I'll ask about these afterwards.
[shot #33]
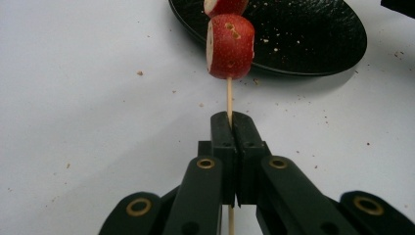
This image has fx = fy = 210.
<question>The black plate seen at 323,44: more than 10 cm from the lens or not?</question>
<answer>yes</answer>
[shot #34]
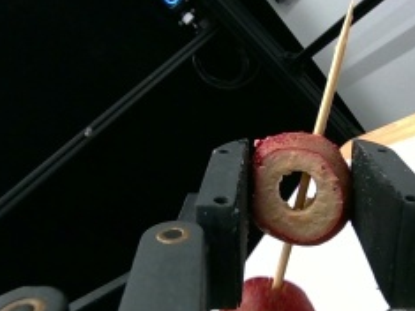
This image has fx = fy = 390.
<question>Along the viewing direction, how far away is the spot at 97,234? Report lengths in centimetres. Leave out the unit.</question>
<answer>116.9</answer>
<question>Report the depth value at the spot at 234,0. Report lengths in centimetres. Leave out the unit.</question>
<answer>136.2</answer>
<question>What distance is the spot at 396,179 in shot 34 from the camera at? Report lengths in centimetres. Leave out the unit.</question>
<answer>7.3</answer>
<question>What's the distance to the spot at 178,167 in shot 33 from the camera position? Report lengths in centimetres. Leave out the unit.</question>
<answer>13.3</answer>
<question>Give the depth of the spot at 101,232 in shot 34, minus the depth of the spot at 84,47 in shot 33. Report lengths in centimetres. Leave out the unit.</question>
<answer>99.8</answer>
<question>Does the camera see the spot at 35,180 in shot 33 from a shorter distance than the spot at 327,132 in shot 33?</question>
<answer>yes</answer>
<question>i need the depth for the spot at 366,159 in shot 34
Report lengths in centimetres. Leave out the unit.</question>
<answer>8.5</answer>
